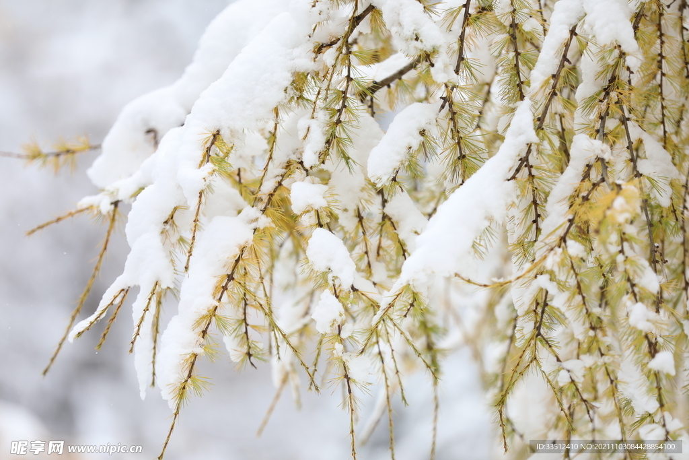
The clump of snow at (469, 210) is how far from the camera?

39.1 cm.

